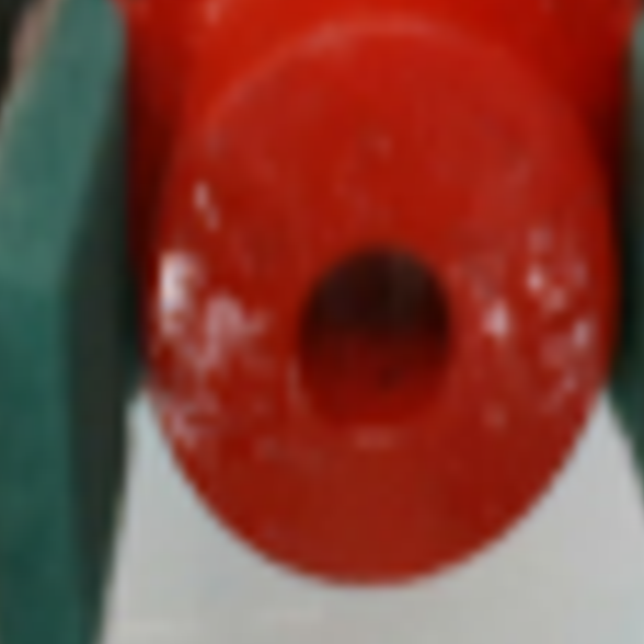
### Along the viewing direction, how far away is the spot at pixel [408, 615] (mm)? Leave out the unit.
379

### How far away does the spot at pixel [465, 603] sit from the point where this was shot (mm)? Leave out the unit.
379

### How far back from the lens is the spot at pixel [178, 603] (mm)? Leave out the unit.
369

